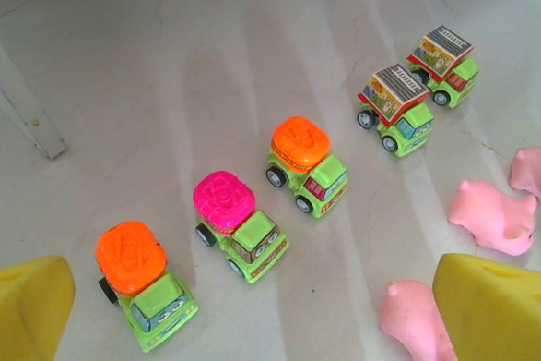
Rotate this image 180 degrees: would the orange-topped car at 140,282 then appear higher than the magenta-topped car at 237,222?
[A] no [B] yes
B
Of the magenta-topped car at 237,222 and the orange-topped car at 140,282, how many sit further left in the photo than the orange-topped car at 140,282: one or none?
[A] none [B] one
A
Suppose the magenta-topped car at 237,222 stays put and the orange-topped car at 140,282 gets nudged toward it. Seen from the camera, does the orange-topped car at 140,282 slide left or right?
[A] right [B] left
A
If the photo were a map with north at the top, would the orange-topped car at 140,282 be north of the magenta-topped car at 237,222?
[A] yes [B] no
B
